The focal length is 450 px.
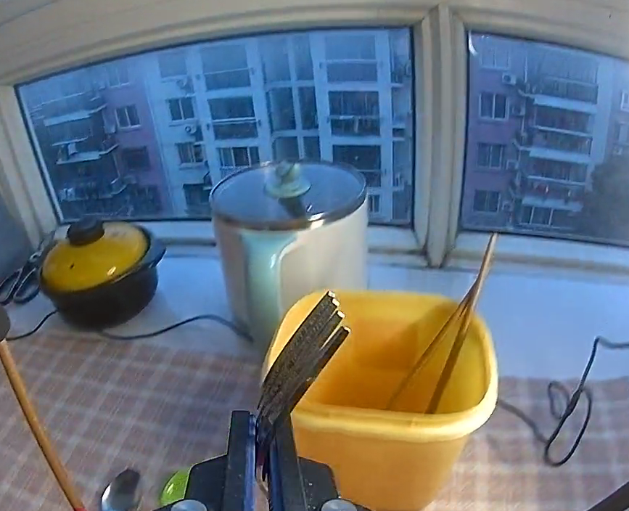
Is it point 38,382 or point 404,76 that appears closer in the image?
point 38,382

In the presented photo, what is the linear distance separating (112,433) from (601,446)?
1.576 feet

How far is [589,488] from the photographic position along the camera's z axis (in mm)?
300

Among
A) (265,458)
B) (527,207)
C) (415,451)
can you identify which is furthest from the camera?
(527,207)

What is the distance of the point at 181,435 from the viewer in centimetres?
38.0

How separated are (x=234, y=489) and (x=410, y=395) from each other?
11.15 inches

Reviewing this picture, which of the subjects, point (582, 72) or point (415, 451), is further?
point (582, 72)

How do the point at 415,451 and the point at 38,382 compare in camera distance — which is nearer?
the point at 415,451

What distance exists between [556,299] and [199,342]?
45.8 cm

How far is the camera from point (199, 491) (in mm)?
83

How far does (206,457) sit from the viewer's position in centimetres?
36.0

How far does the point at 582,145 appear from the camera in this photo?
526 millimetres

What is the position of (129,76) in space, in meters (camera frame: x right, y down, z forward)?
(-0.261, -0.272, 0.583)

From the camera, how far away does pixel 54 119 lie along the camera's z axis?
2.082 ft

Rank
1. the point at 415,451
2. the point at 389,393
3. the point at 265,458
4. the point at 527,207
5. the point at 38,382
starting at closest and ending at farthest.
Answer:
the point at 265,458 < the point at 415,451 < the point at 389,393 < the point at 38,382 < the point at 527,207

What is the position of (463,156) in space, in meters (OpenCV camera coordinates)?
(0.202, -0.135, 0.568)

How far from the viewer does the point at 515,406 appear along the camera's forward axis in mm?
391

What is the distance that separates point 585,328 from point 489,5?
388 mm

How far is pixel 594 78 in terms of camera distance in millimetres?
472

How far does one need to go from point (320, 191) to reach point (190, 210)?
31.2 cm

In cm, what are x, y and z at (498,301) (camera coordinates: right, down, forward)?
(23.7, 5.3, 53.5)

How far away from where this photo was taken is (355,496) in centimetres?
29.5

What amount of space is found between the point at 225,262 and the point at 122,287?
13.6 centimetres
